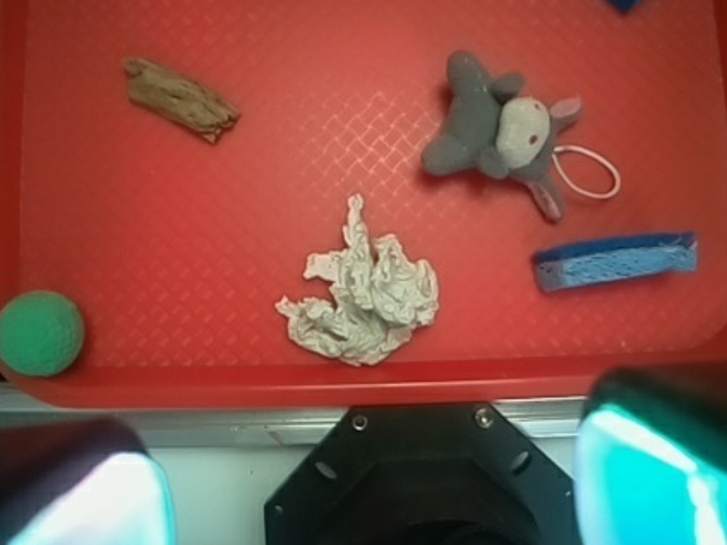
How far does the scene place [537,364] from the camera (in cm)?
27.6

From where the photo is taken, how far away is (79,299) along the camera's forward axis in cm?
28.2

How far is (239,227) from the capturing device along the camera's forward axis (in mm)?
283

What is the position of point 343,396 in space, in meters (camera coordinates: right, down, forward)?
(-0.009, 0.058, 0.267)

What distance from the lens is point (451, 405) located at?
0.874ft

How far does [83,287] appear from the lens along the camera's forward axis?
0.927 ft

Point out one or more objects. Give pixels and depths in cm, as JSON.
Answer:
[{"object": "red tray", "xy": [374, 386], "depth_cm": 26.6}, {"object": "light blue sponge", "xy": [612, 261], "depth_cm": 26.4}, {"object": "brown scrap", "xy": [180, 98], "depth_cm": 27.6}, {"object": "green ball", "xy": [40, 331], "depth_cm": 25.5}, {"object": "grey plush mouse", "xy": [496, 134], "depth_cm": 25.1}, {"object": "crumpled white paper", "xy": [359, 293], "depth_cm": 26.7}]

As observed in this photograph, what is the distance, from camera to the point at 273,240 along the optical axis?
0.283 metres

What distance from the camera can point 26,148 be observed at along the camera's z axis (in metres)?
0.285

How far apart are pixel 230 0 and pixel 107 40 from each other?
0.067 metres

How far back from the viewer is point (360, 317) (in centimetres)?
27.3

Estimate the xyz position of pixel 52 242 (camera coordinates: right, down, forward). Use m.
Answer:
(-0.157, -0.015, 0.283)

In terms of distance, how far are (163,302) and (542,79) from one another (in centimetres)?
22.4

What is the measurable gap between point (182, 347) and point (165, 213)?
2.64 inches

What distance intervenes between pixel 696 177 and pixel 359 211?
0.586 feet
